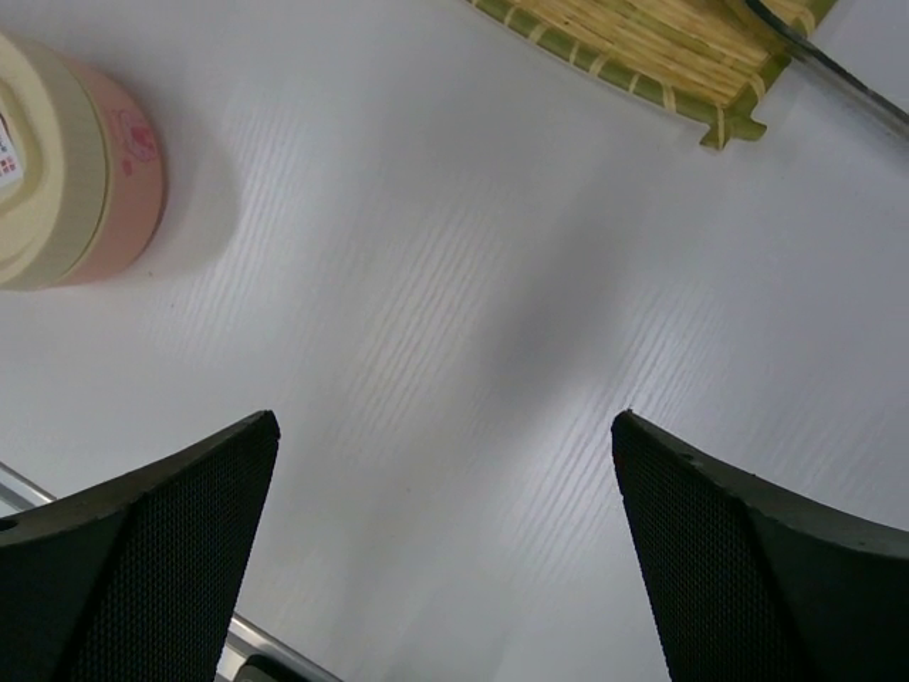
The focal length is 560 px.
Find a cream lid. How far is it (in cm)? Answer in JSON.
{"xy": [54, 185], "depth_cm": 23.1}
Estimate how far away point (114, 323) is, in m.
0.31
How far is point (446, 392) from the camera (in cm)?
27.6
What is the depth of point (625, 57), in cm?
22.9
